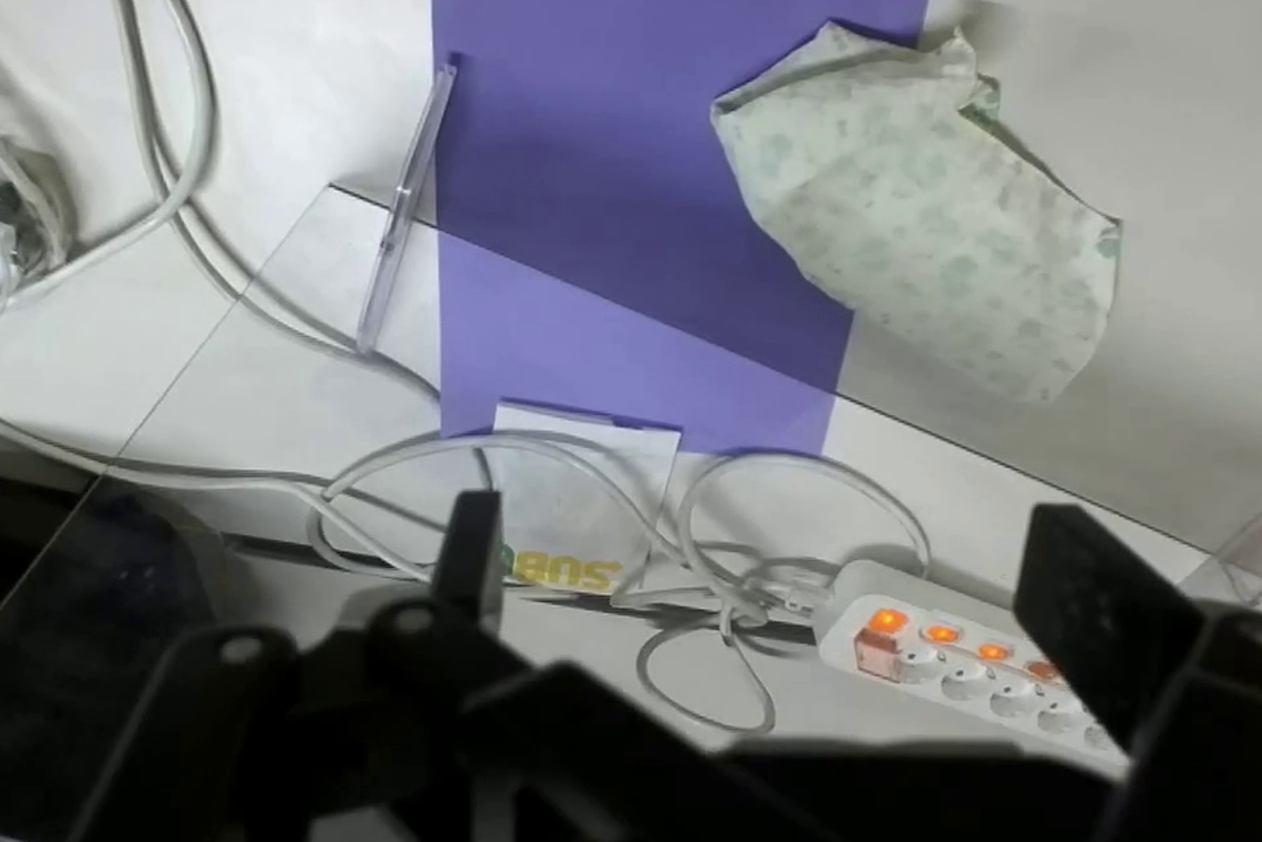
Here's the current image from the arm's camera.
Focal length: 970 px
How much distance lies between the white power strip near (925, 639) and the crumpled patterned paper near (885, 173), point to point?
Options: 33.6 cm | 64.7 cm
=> 33.6 cm
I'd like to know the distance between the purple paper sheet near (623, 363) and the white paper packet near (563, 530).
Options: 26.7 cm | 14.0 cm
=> 14.0 cm
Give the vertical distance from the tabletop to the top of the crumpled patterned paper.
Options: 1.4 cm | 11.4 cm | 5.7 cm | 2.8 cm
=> 5.7 cm
